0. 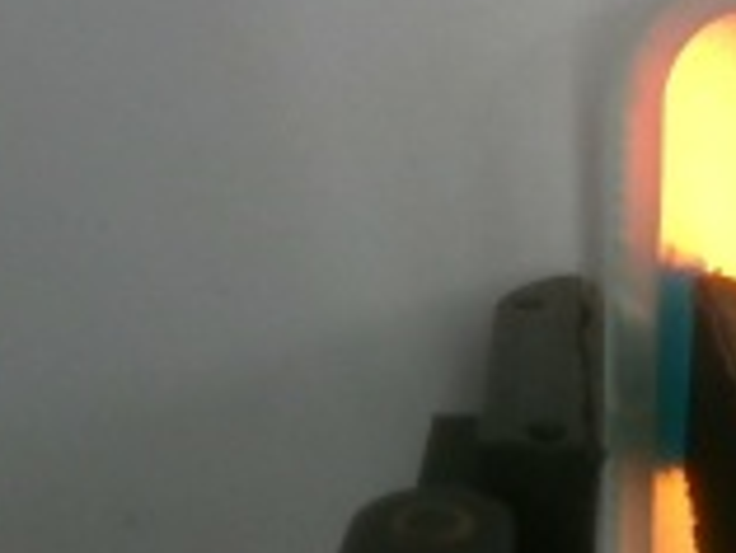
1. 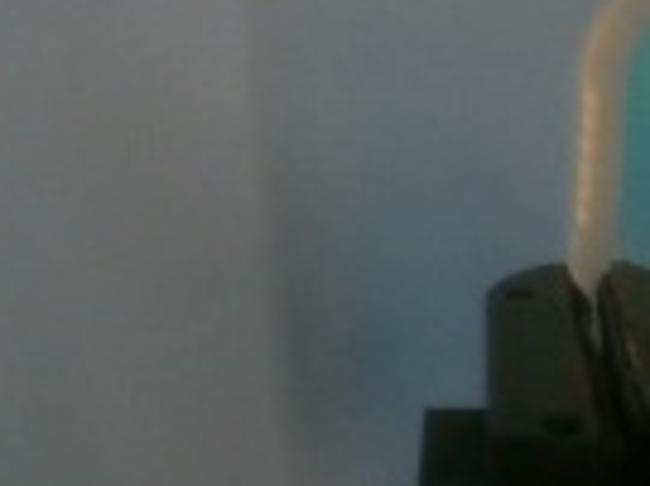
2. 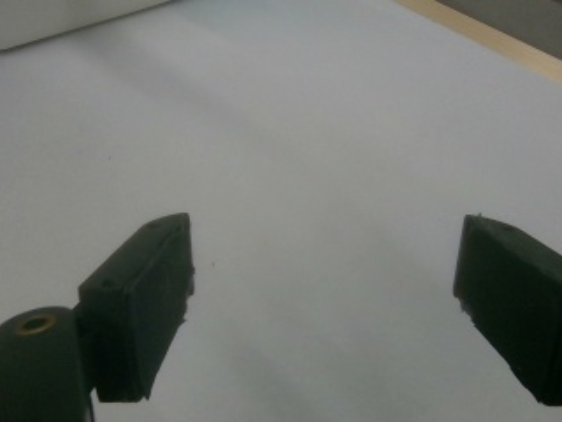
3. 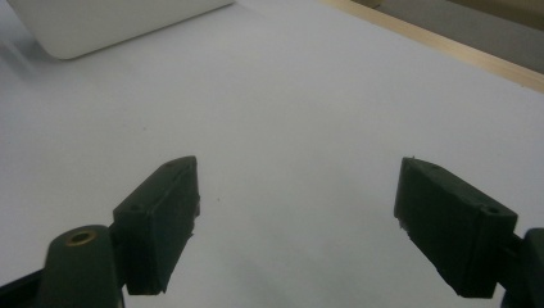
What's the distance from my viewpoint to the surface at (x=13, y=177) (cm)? 21.0
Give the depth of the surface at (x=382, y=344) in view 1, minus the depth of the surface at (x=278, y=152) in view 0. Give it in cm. 4.7
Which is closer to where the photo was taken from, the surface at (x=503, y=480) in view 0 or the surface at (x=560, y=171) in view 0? surface at (x=503, y=480) in view 0
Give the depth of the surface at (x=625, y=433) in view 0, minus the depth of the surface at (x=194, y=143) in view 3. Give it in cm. -14.2
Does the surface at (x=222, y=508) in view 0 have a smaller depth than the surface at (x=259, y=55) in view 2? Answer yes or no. yes
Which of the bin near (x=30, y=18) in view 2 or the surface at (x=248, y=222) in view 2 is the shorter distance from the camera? surface at (x=248, y=222) in view 2
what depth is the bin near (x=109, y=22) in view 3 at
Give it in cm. 30.8
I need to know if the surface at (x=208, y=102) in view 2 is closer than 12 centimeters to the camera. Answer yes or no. no
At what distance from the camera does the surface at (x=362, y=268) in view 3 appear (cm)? 18.1
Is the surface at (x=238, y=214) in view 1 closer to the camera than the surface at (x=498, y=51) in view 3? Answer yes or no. yes
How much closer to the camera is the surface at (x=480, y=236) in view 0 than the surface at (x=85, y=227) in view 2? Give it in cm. 10.2
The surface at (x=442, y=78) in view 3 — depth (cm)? 32.0
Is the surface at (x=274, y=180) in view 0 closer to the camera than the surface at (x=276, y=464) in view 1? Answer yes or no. yes
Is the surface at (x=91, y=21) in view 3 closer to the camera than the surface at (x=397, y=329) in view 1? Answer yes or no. no
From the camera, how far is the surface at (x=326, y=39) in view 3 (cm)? 36.4
